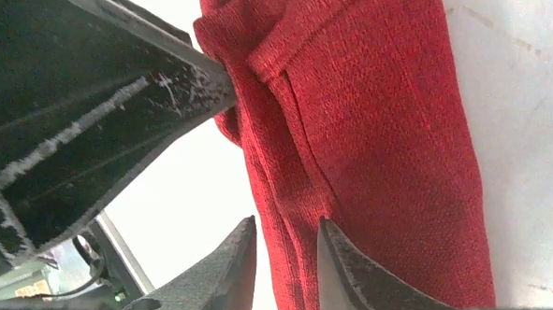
distance, fingertips to the cloth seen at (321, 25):
71 mm.
